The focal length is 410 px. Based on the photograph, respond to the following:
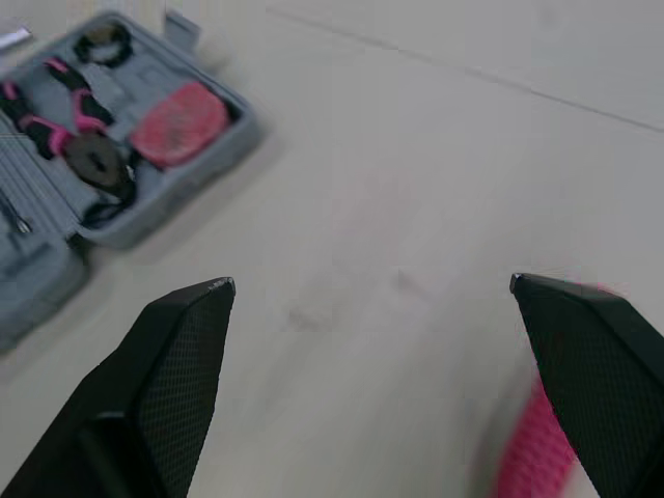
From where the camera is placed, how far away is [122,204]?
0.760ft

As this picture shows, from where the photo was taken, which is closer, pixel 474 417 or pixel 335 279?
pixel 474 417

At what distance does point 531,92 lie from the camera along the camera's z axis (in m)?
0.263

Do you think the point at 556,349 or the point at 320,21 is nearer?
the point at 556,349

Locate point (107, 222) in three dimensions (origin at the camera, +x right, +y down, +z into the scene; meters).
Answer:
(-0.124, -0.015, 0.223)

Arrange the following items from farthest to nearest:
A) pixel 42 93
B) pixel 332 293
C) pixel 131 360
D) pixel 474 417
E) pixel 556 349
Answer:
pixel 42 93 > pixel 332 293 > pixel 474 417 > pixel 556 349 > pixel 131 360

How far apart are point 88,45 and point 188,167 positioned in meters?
0.168

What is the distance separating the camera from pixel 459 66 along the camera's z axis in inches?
11.15

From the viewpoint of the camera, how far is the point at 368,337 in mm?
197

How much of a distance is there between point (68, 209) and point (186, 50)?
0.443ft

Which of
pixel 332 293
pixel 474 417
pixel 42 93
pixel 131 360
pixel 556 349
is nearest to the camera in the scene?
pixel 131 360

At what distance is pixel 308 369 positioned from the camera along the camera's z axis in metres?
0.193

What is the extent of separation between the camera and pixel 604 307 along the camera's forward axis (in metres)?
0.070

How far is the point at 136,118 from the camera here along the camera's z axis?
0.850 ft

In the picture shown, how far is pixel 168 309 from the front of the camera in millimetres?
71

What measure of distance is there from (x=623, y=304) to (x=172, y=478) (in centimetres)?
8.1

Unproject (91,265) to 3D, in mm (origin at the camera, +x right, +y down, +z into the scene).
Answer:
(-141, 9, 236)

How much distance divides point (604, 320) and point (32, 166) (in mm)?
301

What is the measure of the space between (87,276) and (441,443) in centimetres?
20.7

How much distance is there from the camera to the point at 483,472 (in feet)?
0.521

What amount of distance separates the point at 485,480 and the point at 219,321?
13.1cm

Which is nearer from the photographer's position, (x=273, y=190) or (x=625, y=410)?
(x=625, y=410)

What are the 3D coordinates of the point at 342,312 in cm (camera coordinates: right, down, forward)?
(0.5, 3.2, 20.6)
